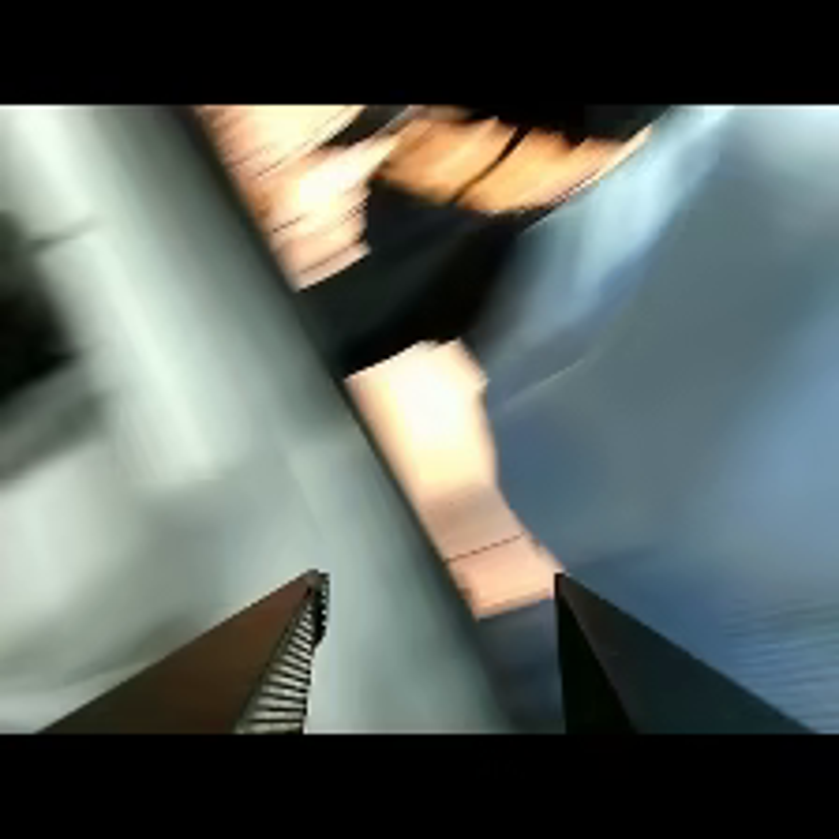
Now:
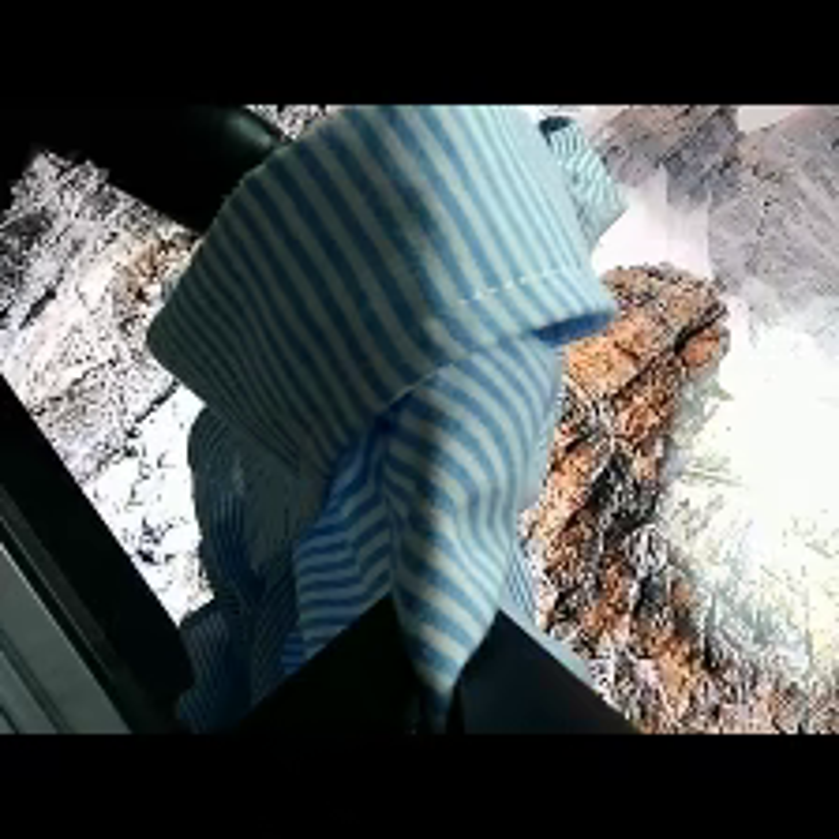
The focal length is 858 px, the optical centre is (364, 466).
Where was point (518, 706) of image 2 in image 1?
on the gripper
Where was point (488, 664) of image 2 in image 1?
on the gripper
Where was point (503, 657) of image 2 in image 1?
on the gripper
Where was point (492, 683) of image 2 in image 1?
on the gripper
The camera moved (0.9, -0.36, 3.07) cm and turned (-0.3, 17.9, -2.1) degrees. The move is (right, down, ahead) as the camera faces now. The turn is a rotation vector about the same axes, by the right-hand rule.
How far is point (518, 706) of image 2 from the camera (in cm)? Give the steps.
Match in image 1: it moves with the camera, so can't triangulate
Depth by eye ≈ 11.0 cm
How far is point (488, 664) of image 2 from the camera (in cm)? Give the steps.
Match in image 1: it moves with the camera, so can't triangulate
Depth by eye ≈ 12.2 cm
